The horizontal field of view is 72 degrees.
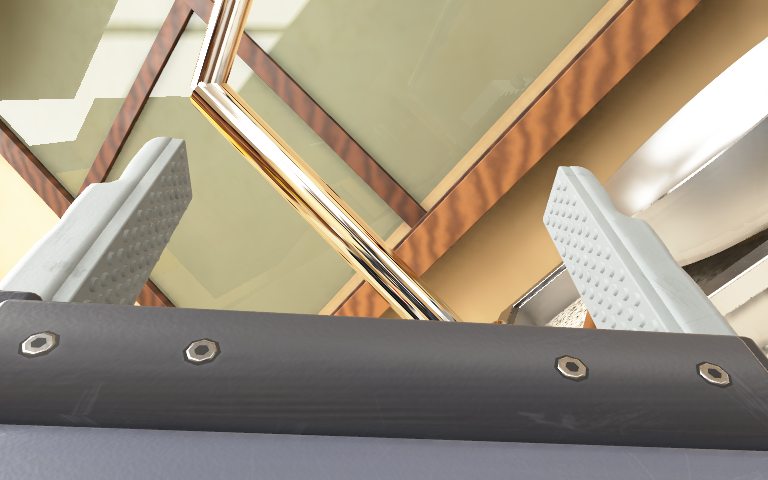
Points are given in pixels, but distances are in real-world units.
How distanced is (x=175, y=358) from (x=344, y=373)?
2.2 cm

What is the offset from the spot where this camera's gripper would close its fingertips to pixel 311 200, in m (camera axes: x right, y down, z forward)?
(-0.073, -0.024, 0.394)

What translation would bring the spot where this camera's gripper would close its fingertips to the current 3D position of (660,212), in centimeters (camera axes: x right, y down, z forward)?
(19.6, -0.1, 20.6)

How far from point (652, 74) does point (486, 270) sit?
15.32 inches

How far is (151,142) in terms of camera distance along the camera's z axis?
14.8cm

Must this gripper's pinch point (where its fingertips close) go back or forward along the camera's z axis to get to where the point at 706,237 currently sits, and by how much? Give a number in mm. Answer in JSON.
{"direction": "forward", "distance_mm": 210}

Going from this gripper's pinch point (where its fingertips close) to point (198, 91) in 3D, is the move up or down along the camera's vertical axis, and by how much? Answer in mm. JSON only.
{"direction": "up", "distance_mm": 142}

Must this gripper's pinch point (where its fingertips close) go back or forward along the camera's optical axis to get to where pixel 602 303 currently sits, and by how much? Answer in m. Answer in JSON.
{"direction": "back", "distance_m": 0.035}

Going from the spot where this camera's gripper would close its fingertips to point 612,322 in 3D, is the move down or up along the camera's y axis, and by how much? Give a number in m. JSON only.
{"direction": "down", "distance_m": 0.037}

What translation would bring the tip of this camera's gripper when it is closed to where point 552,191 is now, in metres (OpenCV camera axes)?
(0.055, 0.003, 0.002)

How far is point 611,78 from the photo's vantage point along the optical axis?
0.689 m

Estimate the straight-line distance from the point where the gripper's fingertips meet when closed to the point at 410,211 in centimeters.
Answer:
76.9

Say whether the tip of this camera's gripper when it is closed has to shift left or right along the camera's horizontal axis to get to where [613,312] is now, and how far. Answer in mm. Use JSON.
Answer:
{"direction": "right", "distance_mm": 56}

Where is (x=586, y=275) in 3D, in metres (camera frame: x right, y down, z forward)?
(0.052, 0.009, 0.136)

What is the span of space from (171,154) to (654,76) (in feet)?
2.546

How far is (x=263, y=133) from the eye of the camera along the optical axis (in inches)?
22.34

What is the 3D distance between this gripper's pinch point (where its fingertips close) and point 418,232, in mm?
687

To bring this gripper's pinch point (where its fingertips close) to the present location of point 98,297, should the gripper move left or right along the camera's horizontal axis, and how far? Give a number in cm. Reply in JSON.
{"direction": "left", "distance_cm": 5.3}

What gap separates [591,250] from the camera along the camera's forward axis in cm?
13.5

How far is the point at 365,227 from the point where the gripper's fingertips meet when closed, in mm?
400
